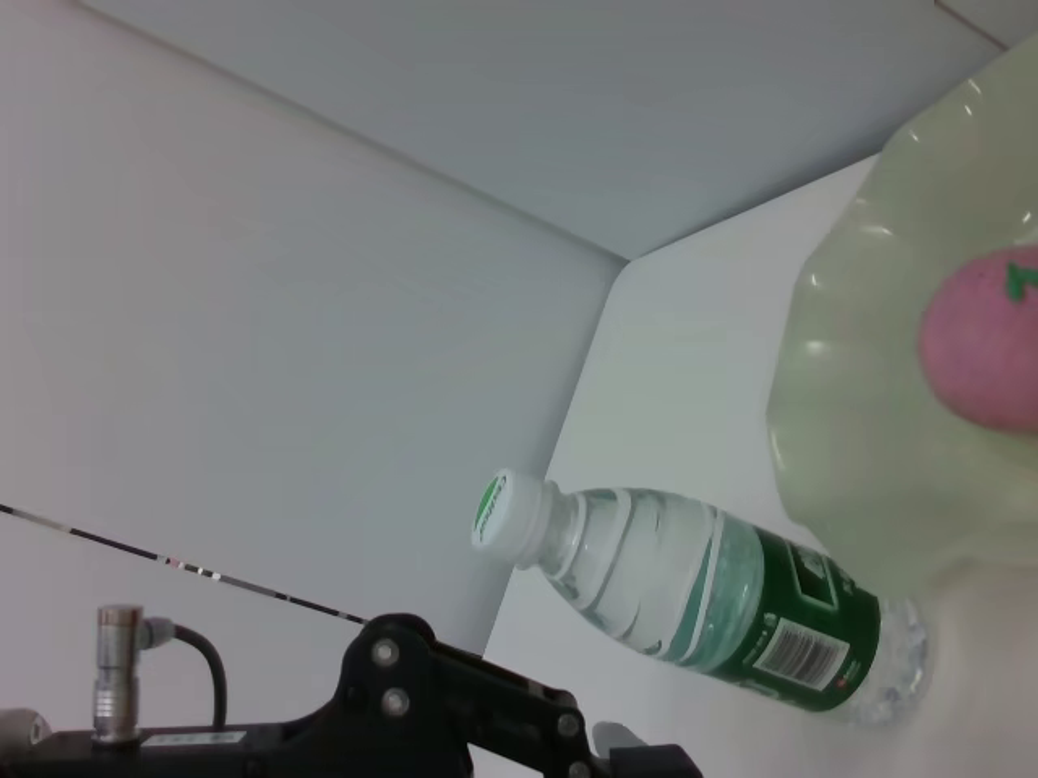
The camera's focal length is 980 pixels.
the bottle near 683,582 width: 5.6 cm.
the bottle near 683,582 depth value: 34.2 cm.
